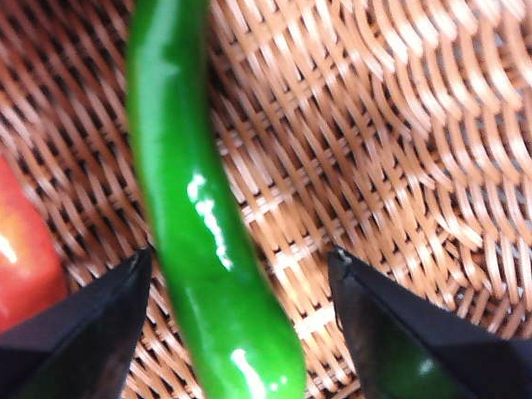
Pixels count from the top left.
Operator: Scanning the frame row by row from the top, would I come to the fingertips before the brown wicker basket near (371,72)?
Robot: No.
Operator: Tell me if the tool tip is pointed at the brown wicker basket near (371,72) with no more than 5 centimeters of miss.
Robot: No.
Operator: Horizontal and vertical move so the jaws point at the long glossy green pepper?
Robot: 0.0 centimeters right / 0.7 centimeters down.
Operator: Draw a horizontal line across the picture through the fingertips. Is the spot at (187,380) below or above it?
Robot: Below.
